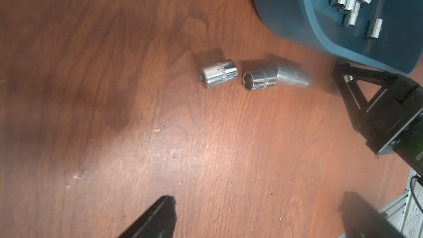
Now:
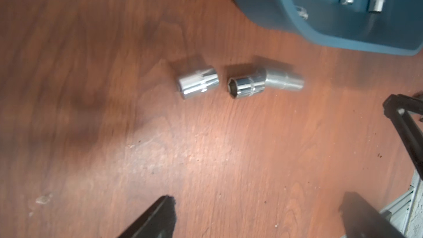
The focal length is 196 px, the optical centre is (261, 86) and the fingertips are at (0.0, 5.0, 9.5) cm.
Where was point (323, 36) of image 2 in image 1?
[332, 43]
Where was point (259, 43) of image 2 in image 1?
[270, 42]
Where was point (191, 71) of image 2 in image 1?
[212, 63]
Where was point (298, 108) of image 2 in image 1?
[304, 104]
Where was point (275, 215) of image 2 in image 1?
[280, 207]
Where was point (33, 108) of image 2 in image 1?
[77, 89]
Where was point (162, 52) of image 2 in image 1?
[187, 44]
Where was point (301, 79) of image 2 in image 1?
[308, 77]
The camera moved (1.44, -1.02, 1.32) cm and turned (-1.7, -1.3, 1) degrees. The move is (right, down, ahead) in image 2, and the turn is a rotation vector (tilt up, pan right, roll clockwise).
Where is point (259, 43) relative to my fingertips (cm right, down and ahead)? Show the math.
Same point in image 1: (270, 42)
Lens distortion: small
Corrected for the turn = (270, 42) rotated by (1.7, 1.3, -1) degrees = (274, 36)
Disparity in x = 274 - 259 = 15 px
Pixels from centre = 274 - 261 = 13 px
Depth = (focal length × move right - pixels from centre × move ahead) / disparity = (196 × 1.44 - 13 × 1.32) / 15 = (282.24 - 17.16) / 15 = 265.08 / 15 = 17.7 cm
Right of the camera ≈ -0.2 cm
Down from the camera ≈ -3.6 cm
From the fingertips = (right, down, depth) - fingertips = (-0.2, -3.6, 17.7) - (0.0, 5.0, 9.5) = (-0.2, -8.6, 8.2) cm
Between the fingers? no
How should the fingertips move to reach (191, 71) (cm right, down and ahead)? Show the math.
Same point in image 1: (212, 63)
Lens distortion: small
Corrected for the turn = (212, 63) rotated by (1.7, 1.3, -1) degrees = (216, 58)
Disparity in x = 216 - 191 = 25 px
Pixels from centre = 216 - 261 = -45 px
Depth = (focal length × move right - pixels from centre × move ahead) / disparity = (196 × 1.44 - (-45) × 1.32) / 25 = (282.24 - (-59.4)) / 25 = 341.64 / 25 = 13.7 cm
Right of the camera = (x - centre x) × depth / focal length = (191 - 261) × 13.7 / 196 = -4.9 cm
Down from the camera = (y - centre y) × depth / focal length = (71 - 86) × 13.7 / 196 = -1.0 cm
From the fingertips = (right, down, depth) - fingertips = (-4.9, -1.0, 13.7) - (0.0, 5.0, 9.5) = (-4.9, -6.0, 4.2) cm
Between the fingers? no
